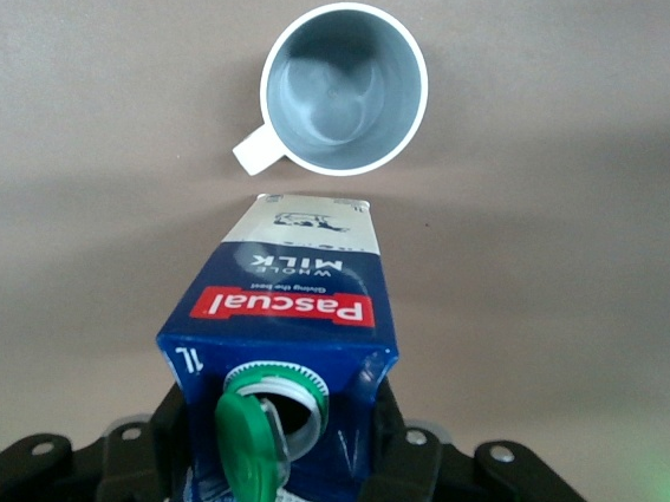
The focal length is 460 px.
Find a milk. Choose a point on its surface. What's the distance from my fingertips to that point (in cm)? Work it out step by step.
Where the fingertips would meet: at (284, 409), depth ~ 16.4 cm
Milk: at (287, 315), depth ~ 13.6 cm
Forward = object depth - fingertip depth = 13.6 - 16.4 = -2.8 cm
Right of the fingertips ~ 0.3 cm
Down from the fingertips ~ -3.9 cm
Total distance = sqrt(forward**2 + right**2 + down**2) = sqrt((-2.8)**2 + 0.3**2 + (-3.9)**2) = 4.8 cm
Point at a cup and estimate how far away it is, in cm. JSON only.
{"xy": [344, 90], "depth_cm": 31.1}
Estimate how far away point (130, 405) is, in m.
0.385
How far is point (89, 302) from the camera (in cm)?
35.6
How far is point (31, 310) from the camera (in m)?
0.357
